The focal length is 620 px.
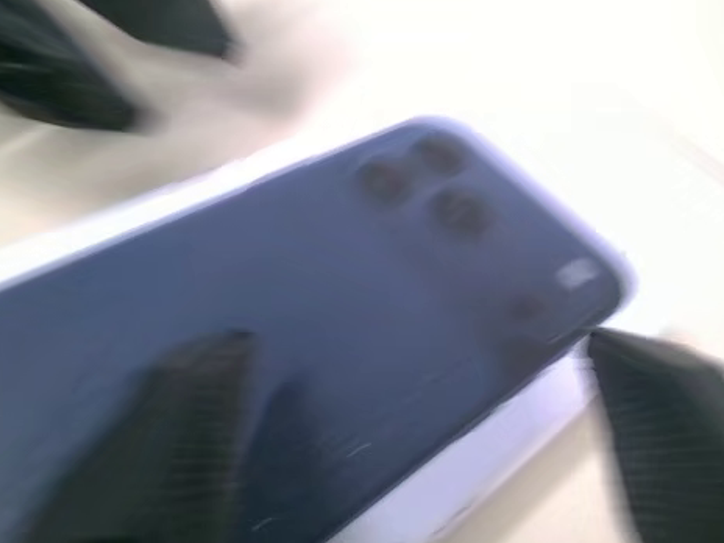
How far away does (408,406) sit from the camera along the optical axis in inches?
4.27

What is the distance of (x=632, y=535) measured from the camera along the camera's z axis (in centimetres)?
8.0

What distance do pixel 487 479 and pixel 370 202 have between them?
0.069 meters

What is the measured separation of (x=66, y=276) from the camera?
0.389 ft

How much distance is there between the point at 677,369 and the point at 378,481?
4.9 cm

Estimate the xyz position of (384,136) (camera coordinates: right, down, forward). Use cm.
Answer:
(0.6, -3.5, 16.3)

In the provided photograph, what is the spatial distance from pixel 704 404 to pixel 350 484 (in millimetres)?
54

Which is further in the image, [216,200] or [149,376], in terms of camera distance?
[216,200]

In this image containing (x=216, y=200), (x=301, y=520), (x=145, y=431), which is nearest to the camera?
(x=145, y=431)

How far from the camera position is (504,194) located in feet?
0.503

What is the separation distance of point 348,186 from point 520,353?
57mm

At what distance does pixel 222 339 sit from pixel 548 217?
9.1 cm

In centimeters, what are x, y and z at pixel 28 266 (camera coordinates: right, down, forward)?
(-6.6, -0.1, 12.1)

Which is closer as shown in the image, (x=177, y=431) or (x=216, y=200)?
(x=177, y=431)

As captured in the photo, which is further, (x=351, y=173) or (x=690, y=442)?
(x=351, y=173)

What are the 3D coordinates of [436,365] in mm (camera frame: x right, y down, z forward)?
(14, 18, 115)

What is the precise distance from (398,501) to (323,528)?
0.043ft

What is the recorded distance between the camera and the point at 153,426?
0.223 ft

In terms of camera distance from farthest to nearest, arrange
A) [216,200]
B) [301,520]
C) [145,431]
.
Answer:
[216,200] → [301,520] → [145,431]

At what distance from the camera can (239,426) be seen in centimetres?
8.9

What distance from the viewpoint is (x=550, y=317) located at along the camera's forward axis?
0.128 metres

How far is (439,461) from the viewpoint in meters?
0.104

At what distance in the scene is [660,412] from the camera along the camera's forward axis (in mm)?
78
